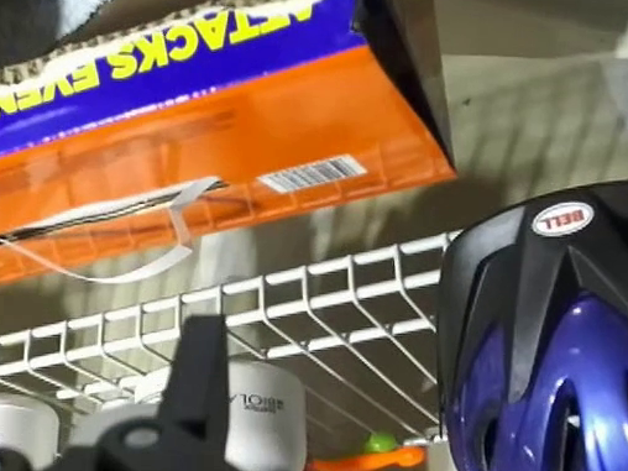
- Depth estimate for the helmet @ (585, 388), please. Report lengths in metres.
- 0.379 m.
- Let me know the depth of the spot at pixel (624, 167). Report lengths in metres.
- 0.799 m.
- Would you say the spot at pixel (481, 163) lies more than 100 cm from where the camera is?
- Nope.
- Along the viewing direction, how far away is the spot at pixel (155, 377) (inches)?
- 20.1 in.
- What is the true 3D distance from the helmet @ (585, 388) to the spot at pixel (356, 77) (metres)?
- 0.177 m.
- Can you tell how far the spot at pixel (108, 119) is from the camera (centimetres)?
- 29.0 cm.
